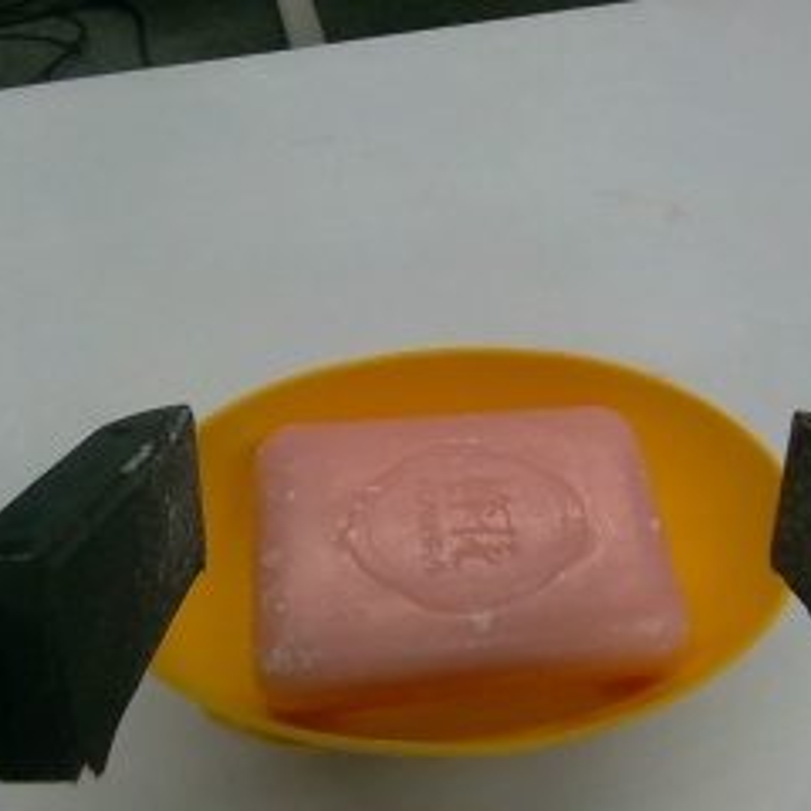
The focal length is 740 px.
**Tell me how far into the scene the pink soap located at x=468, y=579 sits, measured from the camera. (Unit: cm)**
12.8 cm

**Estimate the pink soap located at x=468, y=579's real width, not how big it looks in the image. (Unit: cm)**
5.1 cm

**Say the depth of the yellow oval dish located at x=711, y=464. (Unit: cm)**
15.2 cm

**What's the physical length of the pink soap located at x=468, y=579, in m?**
0.073 m

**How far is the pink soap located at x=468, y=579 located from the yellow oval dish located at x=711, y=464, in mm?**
61 mm

